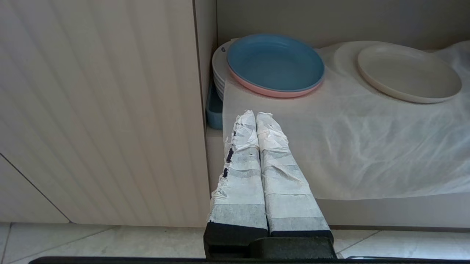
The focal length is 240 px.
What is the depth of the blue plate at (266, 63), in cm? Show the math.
Actual size ≈ 22.5 cm
Edges: (227, 55), (322, 76)
Size in the image = sqrt((322 - 227)^2 + (76 - 55)^2) = 97 px
Distance = focal length * actual size / size in the image = 240 * 22.5 / 97 = 55.7 cm
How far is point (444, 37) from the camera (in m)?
0.785
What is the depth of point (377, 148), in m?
0.478
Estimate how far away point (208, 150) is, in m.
0.594
